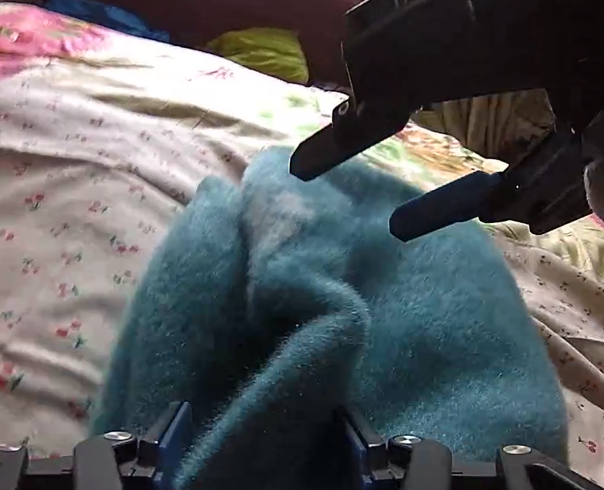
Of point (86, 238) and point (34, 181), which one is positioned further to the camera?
point (34, 181)

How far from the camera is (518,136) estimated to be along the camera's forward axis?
1.837 meters

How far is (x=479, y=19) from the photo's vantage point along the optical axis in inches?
5.11

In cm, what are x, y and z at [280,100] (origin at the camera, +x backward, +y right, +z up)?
(-90.6, -3.6, 26.6)

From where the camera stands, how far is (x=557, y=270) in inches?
22.29

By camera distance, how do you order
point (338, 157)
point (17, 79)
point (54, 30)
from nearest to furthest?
point (338, 157) < point (17, 79) < point (54, 30)

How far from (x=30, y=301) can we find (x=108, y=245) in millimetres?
67

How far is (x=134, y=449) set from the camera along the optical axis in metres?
0.103

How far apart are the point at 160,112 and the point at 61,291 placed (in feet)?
1.176

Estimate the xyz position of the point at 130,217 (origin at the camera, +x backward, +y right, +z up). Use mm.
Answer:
(-315, -110, 19)

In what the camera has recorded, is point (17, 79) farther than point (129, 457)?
Yes

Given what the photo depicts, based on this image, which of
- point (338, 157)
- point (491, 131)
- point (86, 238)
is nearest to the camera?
point (338, 157)

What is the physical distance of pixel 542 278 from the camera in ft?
1.824

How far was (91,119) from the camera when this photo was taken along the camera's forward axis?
42.6 cm

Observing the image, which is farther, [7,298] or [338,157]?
[7,298]

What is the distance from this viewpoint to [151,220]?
328 mm

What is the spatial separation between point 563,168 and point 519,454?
0.124m

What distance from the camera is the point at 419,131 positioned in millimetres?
1086

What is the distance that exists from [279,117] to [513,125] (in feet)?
4.673

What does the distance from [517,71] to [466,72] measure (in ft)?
0.052

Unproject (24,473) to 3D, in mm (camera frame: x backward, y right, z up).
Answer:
(-78, -52, -42)

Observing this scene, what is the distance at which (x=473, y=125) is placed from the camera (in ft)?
6.153

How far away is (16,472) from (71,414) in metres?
0.116
